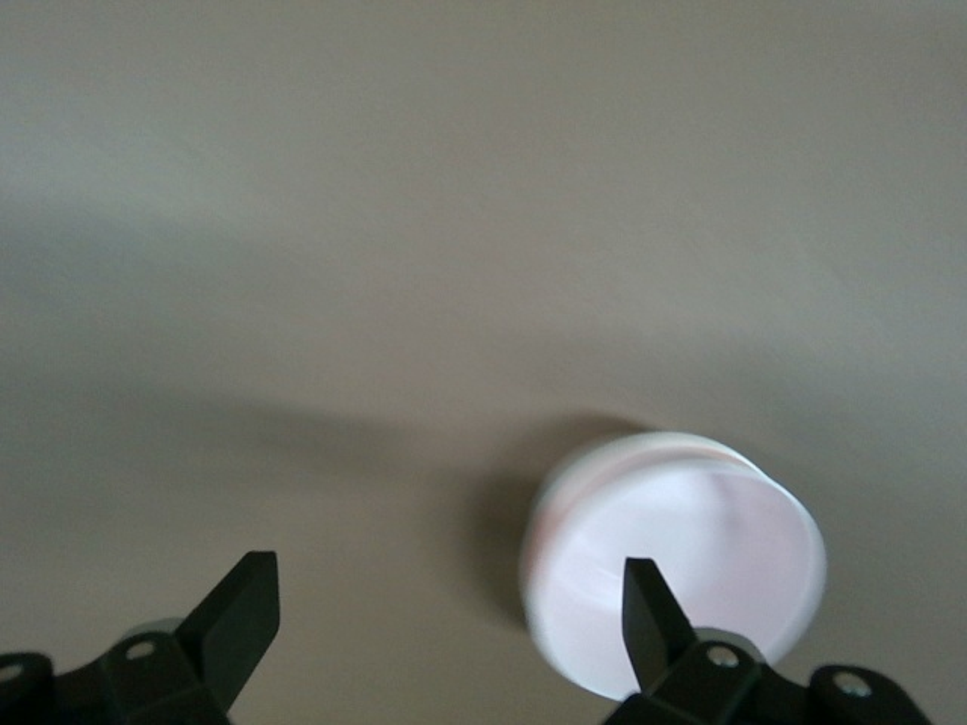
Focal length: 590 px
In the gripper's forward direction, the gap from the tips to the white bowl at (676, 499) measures 89 mm.
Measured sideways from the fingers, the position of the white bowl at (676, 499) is 91 mm right.
